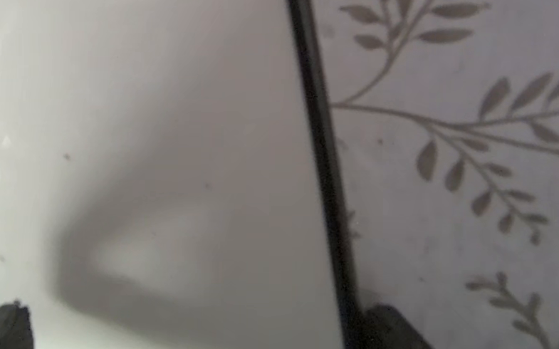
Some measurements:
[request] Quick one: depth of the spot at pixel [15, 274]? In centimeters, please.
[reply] Approximately 10.6 centimeters.
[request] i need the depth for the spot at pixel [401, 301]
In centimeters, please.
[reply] It's 10.7 centimeters away.
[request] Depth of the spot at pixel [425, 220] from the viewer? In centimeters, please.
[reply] About 10.0 centimeters from the camera.
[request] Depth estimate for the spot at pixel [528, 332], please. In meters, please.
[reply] Estimated at 0.107 meters.
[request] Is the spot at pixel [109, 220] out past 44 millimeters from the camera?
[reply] Yes
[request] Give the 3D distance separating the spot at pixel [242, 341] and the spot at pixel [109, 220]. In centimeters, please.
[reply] It's about 3.6 centimeters.
